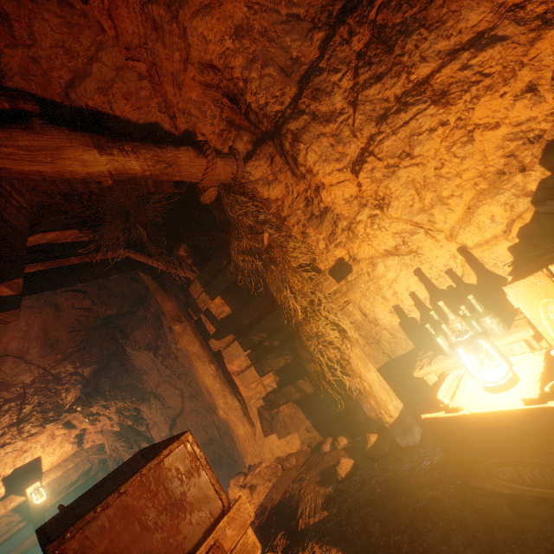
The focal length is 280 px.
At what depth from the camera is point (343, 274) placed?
3547mm

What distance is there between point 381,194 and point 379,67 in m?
1.19

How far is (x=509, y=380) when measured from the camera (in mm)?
1886

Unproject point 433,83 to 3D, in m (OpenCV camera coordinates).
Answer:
(1.41, -1.74, 2.49)

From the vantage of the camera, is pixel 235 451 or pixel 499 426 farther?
pixel 235 451

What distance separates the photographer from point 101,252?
3926 mm

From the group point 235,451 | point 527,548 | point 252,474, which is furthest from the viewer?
point 235,451

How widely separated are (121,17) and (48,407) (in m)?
7.62

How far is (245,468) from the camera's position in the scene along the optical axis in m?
5.29

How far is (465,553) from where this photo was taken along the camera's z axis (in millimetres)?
1692

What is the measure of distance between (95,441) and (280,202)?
9313 mm

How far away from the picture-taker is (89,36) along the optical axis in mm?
2207

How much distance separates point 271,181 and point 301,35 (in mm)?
1480

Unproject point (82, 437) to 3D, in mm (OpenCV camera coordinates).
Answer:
(-5640, 4660, 8039)

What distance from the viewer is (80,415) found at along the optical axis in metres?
7.50

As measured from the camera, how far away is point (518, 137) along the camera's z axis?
236 centimetres

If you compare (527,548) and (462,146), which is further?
(462,146)

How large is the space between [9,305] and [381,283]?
474 centimetres

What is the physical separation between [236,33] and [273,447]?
5314 millimetres

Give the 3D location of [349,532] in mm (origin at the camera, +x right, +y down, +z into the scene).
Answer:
(597, 2112, 2287)

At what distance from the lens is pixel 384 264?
3.24 metres

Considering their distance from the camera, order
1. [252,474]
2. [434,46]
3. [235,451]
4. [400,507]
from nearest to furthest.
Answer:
[400,507] < [434,46] < [252,474] < [235,451]

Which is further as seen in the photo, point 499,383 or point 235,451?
point 235,451
